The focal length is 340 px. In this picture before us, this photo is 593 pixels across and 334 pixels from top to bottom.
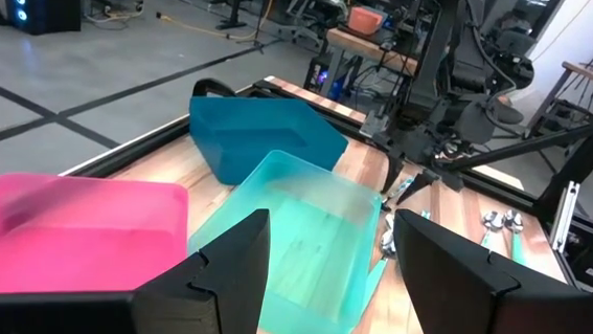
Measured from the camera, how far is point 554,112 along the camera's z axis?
407.6 centimetres

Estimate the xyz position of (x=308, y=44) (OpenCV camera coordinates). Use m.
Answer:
(0.167, -1.768, 4.877)

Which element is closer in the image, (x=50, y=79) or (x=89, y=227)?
(x=89, y=227)

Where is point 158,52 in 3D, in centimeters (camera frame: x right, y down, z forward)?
(-128.8, -106.5, 316.3)

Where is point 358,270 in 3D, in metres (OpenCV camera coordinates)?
(0.078, 0.131, 0.429)

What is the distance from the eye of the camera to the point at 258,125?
2.345 feet

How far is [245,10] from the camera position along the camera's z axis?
5.075 metres

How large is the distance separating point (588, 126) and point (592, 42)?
4499 millimetres

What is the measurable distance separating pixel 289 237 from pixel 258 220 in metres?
0.392

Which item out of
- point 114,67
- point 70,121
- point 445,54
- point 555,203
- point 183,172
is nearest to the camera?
point 183,172

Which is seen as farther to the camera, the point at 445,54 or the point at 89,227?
the point at 445,54

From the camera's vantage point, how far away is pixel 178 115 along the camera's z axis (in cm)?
233.1

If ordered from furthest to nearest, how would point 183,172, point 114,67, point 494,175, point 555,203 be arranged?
point 114,67, point 494,175, point 555,203, point 183,172

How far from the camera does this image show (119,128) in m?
2.015

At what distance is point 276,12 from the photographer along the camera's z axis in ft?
16.477

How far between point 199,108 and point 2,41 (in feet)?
9.413

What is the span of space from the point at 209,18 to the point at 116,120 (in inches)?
120.13

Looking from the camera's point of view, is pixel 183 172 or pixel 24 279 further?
pixel 183 172

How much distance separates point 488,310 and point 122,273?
381mm

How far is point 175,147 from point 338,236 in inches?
12.31

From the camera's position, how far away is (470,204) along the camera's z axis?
0.706 m

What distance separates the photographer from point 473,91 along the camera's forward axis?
22.70 inches

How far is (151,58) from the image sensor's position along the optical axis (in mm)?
3002
